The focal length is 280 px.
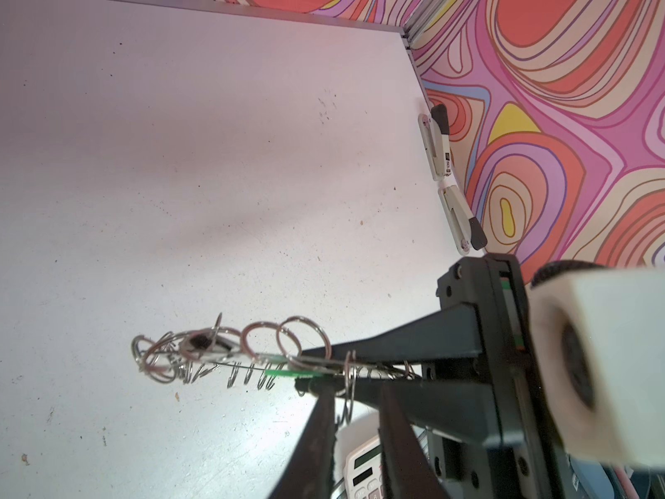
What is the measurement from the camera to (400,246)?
547mm

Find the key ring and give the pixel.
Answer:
[238, 363]

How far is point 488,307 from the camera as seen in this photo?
0.383ft

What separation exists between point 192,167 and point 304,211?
6.66 inches

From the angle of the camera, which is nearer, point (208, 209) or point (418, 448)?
point (418, 448)

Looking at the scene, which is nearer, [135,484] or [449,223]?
[135,484]

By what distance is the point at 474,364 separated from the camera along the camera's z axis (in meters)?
0.12

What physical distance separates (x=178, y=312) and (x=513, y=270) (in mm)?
373

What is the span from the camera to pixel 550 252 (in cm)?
59.8

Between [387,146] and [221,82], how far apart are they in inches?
12.63

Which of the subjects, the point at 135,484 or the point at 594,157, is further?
the point at 594,157

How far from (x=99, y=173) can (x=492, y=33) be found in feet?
2.46

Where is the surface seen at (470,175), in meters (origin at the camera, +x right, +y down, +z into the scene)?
(0.370, -0.184, 0.709)

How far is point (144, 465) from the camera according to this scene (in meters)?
0.33

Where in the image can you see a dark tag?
(200, 343)

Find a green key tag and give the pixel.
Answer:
(279,372)

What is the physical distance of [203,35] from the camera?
0.45 meters

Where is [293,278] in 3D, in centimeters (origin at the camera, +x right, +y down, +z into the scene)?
(-5.8, 4.1, 44.0)

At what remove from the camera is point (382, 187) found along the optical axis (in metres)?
0.56

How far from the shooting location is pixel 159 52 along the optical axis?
419 millimetres
